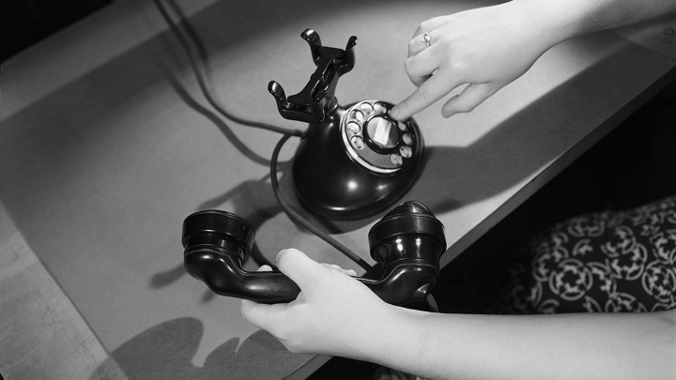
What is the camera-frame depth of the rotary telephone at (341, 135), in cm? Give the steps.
Edge pixels: (310, 28), (362, 219)
Physical size parallel to the image plane: about 21.7 cm
Apparent size = sqrt((362 - 310)^2 + (219 - 28)^2) = 198 px
Focal length: about 650 px
Depth = focal length * physical size / apparent size = 650 * 21.7 / 198 = 71.2 cm
